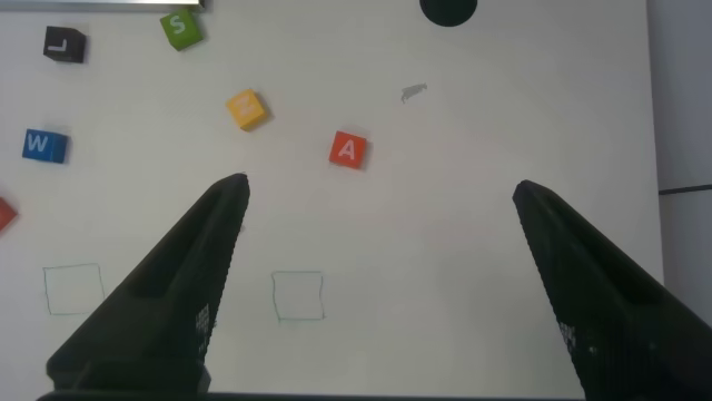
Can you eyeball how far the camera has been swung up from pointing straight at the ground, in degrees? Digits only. 3
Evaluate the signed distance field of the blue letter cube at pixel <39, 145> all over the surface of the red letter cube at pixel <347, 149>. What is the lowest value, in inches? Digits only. 10.6
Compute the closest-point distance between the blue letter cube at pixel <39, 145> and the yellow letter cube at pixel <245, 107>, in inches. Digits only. 6.7
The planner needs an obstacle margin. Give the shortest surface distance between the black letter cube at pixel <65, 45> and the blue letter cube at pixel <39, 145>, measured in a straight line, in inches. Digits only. 2.9
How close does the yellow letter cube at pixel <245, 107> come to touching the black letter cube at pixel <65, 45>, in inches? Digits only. 6.4
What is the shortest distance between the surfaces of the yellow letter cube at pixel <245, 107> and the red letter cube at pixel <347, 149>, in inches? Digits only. 2.8
